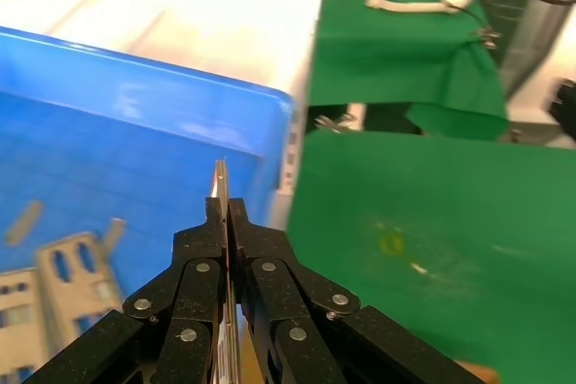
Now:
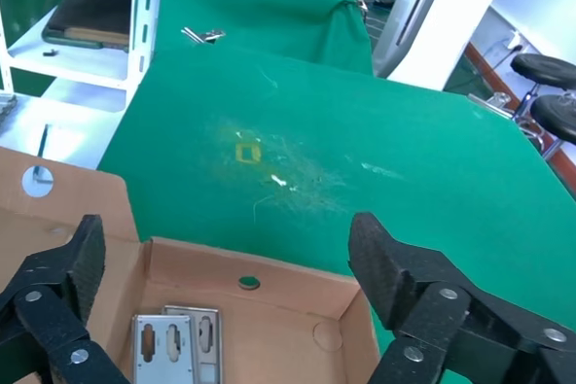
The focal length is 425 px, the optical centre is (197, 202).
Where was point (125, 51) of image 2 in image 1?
hidden
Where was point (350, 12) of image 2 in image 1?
[474, 49]
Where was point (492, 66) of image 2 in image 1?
out of view
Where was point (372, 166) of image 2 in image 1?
[503, 247]
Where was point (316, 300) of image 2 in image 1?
hidden
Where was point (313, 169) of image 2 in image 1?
[449, 255]
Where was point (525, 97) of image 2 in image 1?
out of view
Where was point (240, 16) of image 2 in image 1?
[362, 68]
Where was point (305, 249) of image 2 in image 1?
[447, 332]
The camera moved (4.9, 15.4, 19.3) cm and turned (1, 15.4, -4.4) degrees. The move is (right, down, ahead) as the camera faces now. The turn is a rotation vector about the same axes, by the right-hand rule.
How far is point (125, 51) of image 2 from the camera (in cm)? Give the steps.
Same point in image 1: hidden, so can't triangulate
Depth ≈ 148.5 cm
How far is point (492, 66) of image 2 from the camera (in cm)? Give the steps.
Same point in image 1: out of view, so can't triangulate
Depth ≈ 267.2 cm
